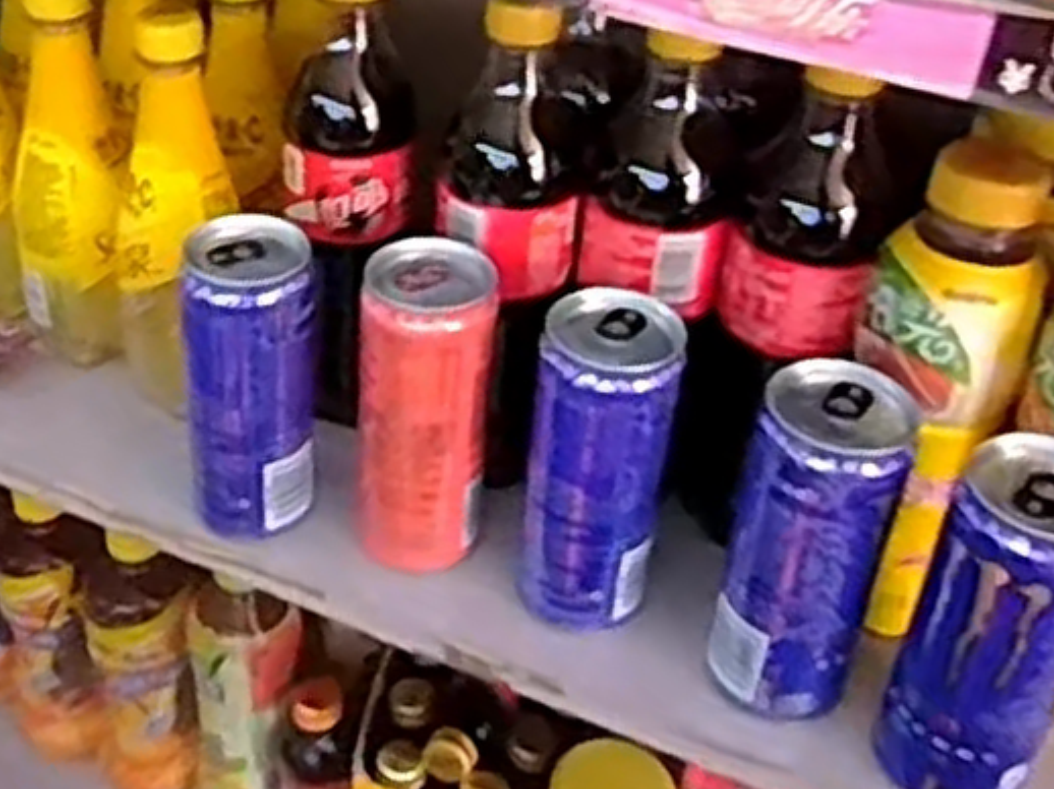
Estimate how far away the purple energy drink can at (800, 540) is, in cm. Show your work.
Endpoints: (857, 363), (751, 713)
True size ≈ 14.2 cm
Size in the image = √((857 − 751)² + (713 − 363)²) = 366 px
Focal length ≈ 1400 px
Distance = focal length × true size ÷ size in the image = 1400 × 14.2 ÷ 366 = 54.3 cm
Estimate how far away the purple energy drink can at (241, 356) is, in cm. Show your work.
Endpoints: (249, 214), (249, 539)
True size ≈ 14.5 cm
Size in the image = 539 − 214 = 325 px
Distance = focal length × true size ÷ size in the image = 1400 × 14.5 ÷ 325 = 62.5 cm
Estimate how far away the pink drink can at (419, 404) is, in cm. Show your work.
Endpoints: (429, 237), (427, 573)
True size ≈ 14.8 cm
Size in the image = √((429 − 427)² + (573 − 237)²) = 336 px
Distance = focal length × true size ÷ size in the image = 1400 × 14.8 ÷ 336 = 61.7 cm
